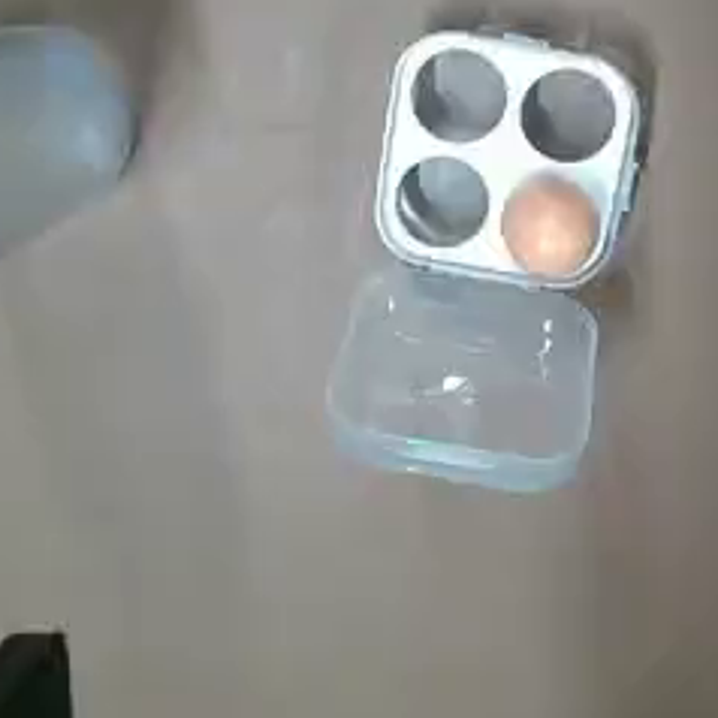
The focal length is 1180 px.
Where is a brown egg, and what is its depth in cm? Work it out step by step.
Location: (550, 221)
Edge pixels: (514, 191), (584, 261)
Size in pixels = sqrt((584 - 514)^2 + (261 - 191)^2) = 99 px
Physical size: about 4.2 cm
Distance from the camera = focal length * physical size / size in pixels = 1180 * 4.2 / 99 = 50.1 cm
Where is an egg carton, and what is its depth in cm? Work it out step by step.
Location: (490, 110)
Edge pixels: (383, 142), (634, 175)
Size in pixels = sqrt((634 - 383)^2 + (175 - 142)^2) = 253 px
Physical size: about 10.9 cm
Distance from the camera = focal length * physical size / size in pixels = 1180 * 10.9 / 253 = 50.8 cm
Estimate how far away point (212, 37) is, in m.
0.525
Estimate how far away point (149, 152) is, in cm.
54.3
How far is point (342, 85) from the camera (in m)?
0.528
